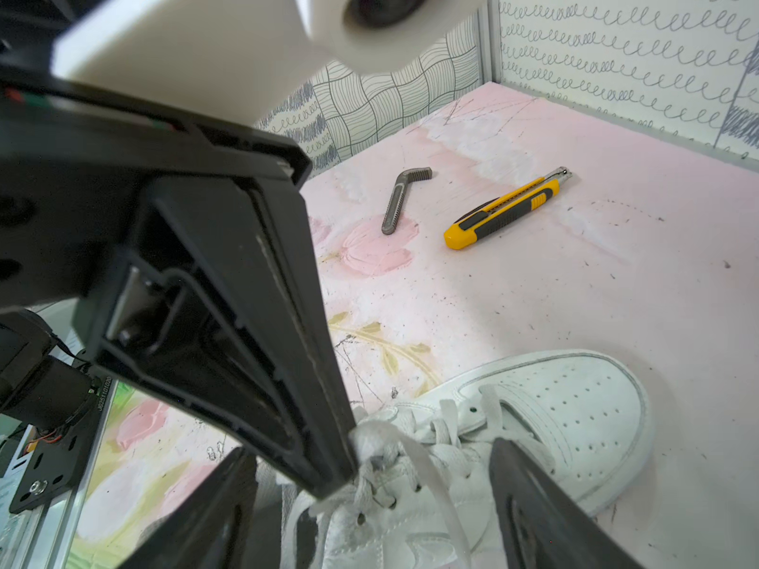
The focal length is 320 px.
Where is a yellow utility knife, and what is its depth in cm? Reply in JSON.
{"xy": [505, 208], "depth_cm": 34.6}
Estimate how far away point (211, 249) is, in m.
0.07
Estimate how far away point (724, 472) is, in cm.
18.1
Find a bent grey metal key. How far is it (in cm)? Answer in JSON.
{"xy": [400, 197], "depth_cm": 44.0}
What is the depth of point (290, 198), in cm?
10.0
